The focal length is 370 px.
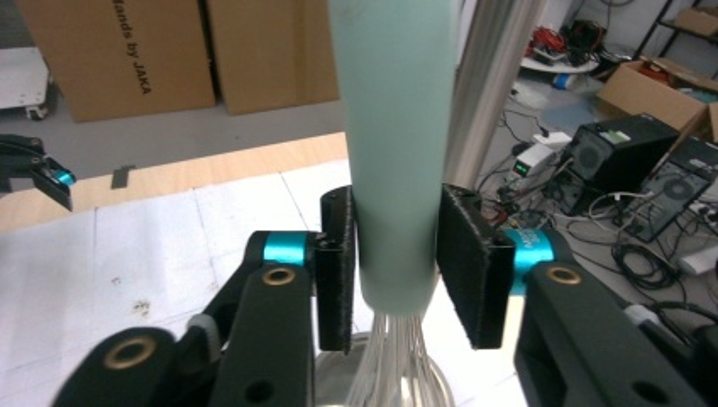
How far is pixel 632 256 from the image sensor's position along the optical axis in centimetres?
141.0

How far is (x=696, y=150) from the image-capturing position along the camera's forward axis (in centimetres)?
135.6

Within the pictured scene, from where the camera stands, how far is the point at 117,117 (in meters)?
1.771

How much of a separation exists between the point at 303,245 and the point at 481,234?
1.50 inches

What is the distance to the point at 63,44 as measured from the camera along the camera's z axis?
4.916 ft

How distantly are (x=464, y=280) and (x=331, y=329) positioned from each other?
32 mm

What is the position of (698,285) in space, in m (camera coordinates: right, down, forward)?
(1.238, 0.301, 1.334)

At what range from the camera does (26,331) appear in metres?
0.362

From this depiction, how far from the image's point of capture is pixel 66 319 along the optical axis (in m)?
0.374

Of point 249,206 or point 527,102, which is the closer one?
point 249,206

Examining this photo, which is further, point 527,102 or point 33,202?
point 527,102

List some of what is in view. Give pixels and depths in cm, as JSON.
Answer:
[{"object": "mint-green handle", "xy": [393, 128], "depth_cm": 8.0}]

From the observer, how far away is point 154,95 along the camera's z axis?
5.858 feet

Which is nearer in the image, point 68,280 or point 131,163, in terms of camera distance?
point 68,280

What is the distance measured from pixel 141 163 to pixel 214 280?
1.385 meters

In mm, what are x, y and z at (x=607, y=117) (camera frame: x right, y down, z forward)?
(1554, -533, 2287)

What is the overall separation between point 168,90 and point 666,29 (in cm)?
276.3

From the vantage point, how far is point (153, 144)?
1661 mm
